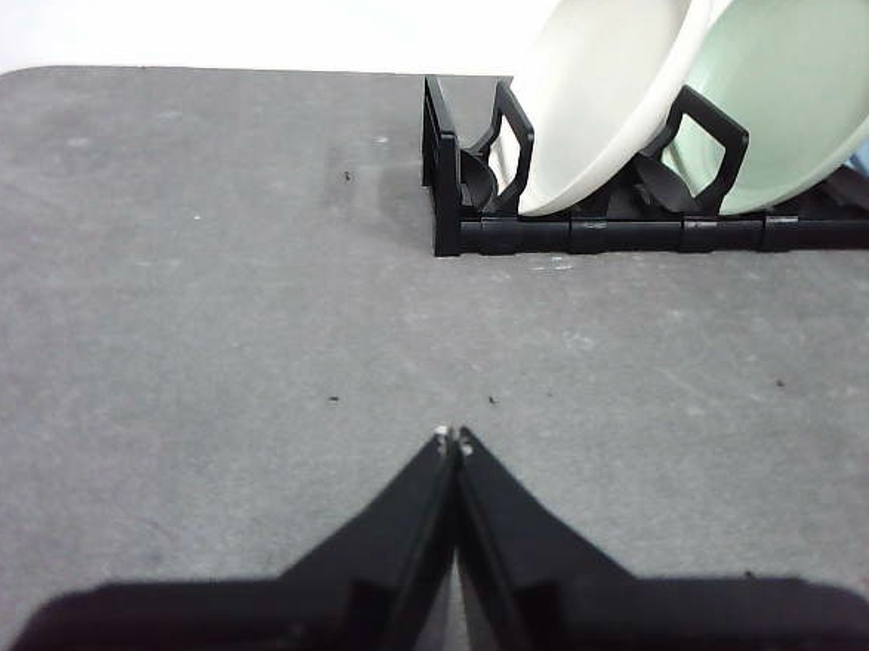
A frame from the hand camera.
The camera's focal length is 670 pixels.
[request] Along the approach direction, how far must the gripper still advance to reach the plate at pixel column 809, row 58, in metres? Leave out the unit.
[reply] 0.365
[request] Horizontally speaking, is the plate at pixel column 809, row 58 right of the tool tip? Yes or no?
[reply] yes
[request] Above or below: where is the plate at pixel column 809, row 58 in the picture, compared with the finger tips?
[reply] above
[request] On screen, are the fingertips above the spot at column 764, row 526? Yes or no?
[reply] yes
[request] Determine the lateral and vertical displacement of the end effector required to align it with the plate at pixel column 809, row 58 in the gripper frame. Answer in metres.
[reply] right 0.236 and up 0.074
